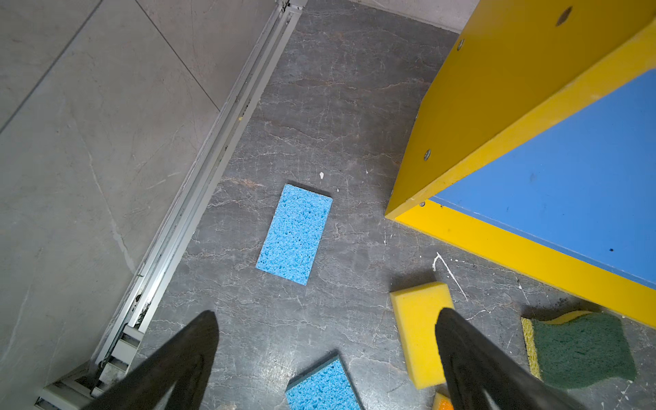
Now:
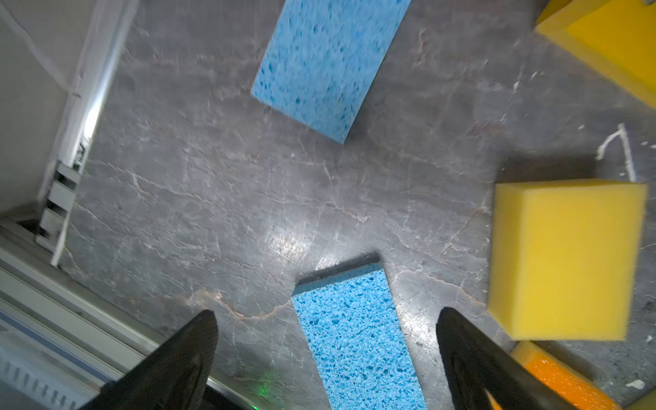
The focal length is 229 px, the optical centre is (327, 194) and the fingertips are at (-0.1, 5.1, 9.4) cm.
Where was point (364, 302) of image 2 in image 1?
[331, 386]
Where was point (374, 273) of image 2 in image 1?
[334, 362]
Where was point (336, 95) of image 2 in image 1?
[299, 261]
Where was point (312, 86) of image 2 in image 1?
[286, 259]
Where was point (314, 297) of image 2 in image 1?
[300, 389]
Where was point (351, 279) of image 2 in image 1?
[321, 370]
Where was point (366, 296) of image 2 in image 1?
[331, 381]
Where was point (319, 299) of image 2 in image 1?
[302, 390]
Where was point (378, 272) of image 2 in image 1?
[335, 361]
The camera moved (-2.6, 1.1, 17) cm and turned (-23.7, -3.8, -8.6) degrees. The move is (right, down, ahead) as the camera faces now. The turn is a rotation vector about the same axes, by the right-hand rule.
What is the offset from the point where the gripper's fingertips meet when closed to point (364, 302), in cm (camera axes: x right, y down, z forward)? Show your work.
Same point in image 1: (331, 386)
Lens distortion: small, but non-square pixels can throw off triangulation
Depth by eye ≈ 17.7 cm
Right of the camera ≈ 2.8 cm
Down from the camera ≈ 7.8 cm
From the fingertips = (right, down, depth) − fingertips = (2.8, 7.8, 17.7) − (-0.1, 5.1, 9.4) = (2.9, 2.7, 8.3) cm
Would the fingertips close on that exact spot? no
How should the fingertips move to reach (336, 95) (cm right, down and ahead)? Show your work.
Same point in image 1: (299, 261)
Lens distortion: small, but non-square pixels can throw off triangulation
Depth by eye ≈ 15.9 cm
Right of the camera ≈ 0.6 cm
Down from the camera ≈ -6.4 cm
From the fingertips = (right, down, depth) − fingertips = (0.6, -6.4, 15.9) − (-0.1, 5.1, 9.4) = (0.7, -11.5, 6.5) cm
Would the fingertips close on that exact spot? no
